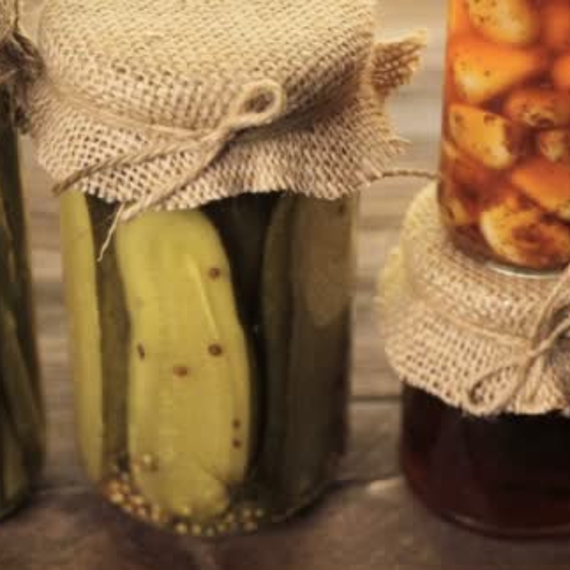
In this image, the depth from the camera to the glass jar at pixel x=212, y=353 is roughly 0.65 m.
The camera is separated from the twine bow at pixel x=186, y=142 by 0.61 m.
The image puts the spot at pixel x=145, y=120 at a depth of 0.61 m.
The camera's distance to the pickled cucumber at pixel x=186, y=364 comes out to 0.66 m.
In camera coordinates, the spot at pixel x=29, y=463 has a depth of 0.71 m.
